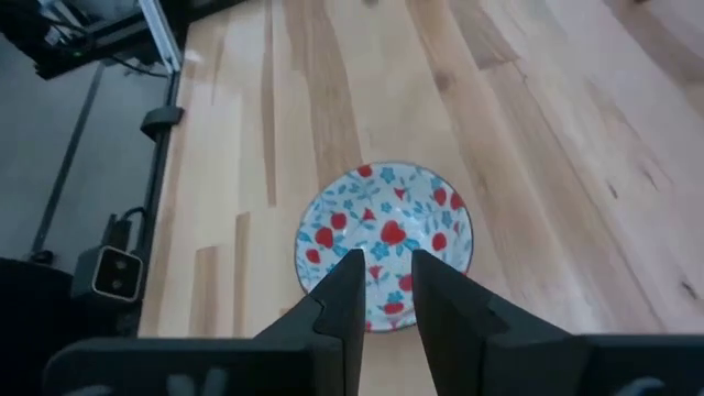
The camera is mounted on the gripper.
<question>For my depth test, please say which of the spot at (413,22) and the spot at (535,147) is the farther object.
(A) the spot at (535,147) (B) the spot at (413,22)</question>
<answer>B</answer>
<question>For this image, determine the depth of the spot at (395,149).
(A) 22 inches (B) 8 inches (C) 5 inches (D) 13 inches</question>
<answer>D</answer>
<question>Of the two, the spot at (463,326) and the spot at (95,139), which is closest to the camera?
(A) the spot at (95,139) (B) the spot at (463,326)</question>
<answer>B</answer>
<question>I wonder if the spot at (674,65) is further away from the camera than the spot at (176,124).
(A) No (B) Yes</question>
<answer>A</answer>
